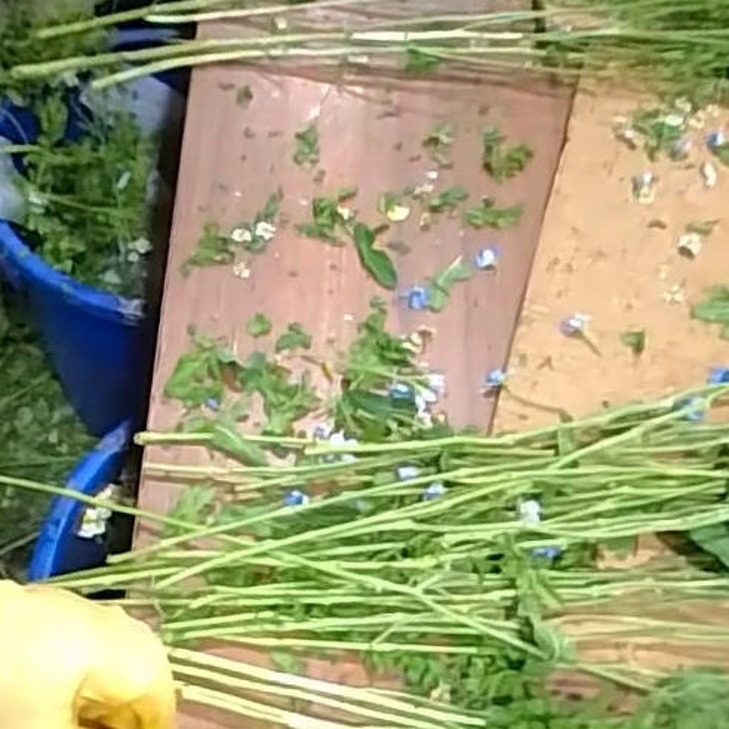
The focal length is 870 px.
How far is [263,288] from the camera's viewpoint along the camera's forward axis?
0.655m

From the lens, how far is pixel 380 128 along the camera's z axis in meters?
0.767

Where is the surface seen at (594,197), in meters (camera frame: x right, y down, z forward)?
(0.184, -0.134, 0.751)

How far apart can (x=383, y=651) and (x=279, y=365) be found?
0.694ft

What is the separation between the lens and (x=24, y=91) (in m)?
1.037

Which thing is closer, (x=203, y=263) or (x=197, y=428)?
(x=197, y=428)

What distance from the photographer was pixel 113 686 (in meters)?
0.389

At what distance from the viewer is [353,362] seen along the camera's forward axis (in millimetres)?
632

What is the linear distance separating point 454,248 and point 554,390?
143mm

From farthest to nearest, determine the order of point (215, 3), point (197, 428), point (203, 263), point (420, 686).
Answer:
point (215, 3) → point (203, 263) → point (197, 428) → point (420, 686)

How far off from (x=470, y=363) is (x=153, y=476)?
0.802ft

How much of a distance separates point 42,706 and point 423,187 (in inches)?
19.82

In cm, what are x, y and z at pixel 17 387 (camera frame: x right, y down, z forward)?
(-56.4, 3.7, 134.9)

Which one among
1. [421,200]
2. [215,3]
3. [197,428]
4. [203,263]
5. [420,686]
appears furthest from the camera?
[215,3]

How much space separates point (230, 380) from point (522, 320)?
0.223 meters

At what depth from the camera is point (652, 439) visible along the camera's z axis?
60.2 centimetres

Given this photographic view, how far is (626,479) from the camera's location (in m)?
0.593

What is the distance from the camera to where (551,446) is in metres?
0.610

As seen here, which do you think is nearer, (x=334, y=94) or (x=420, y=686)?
(x=420, y=686)

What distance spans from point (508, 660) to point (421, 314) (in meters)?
0.262

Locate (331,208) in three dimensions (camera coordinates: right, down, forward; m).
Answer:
(-0.029, -0.124, 0.702)

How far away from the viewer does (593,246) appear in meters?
0.716
